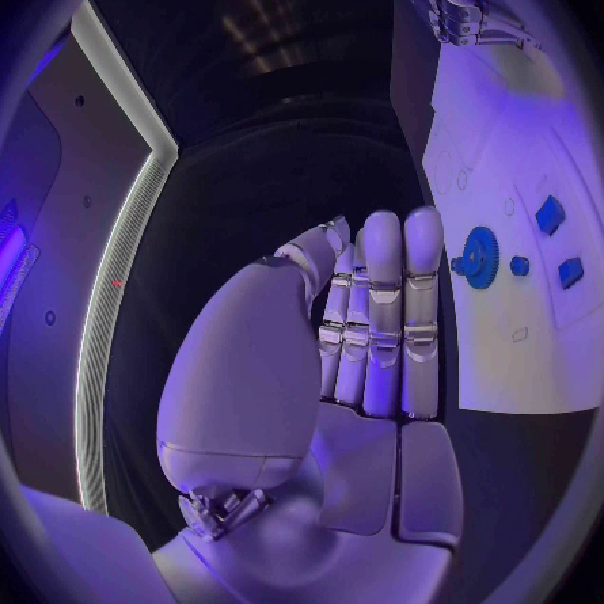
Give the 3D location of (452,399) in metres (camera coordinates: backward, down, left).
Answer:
(-0.221, 0.128, -0.241)

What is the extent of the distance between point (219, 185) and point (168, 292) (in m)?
0.51

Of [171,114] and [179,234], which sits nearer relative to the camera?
[179,234]

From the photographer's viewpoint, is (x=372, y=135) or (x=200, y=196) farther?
(x=200, y=196)

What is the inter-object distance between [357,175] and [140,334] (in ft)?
3.86

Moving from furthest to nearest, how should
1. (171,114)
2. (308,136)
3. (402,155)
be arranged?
1. (171,114)
2. (308,136)
3. (402,155)

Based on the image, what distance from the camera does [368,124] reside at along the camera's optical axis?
2.210 feet

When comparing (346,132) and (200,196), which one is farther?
(200,196)

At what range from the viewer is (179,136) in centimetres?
124.0

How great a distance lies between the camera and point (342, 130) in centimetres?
69.7

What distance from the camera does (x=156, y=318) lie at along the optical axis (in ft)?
2.37

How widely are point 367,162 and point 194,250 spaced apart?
31.54 inches

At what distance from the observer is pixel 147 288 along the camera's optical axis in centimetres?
81.8

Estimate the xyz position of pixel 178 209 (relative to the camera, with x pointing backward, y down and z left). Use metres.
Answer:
(-0.930, -0.455, 0.767)

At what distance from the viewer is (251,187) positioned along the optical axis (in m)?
0.74

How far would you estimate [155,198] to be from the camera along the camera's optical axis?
3.794ft

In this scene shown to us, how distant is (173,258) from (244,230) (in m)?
0.46

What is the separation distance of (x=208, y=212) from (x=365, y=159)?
0.75 metres

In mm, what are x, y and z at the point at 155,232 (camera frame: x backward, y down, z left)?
(-968, -367, 990)

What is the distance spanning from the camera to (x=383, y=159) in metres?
0.59

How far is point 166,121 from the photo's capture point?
1131 millimetres

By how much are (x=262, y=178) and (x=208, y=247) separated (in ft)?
1.13

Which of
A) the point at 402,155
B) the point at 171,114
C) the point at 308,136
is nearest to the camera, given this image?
the point at 402,155
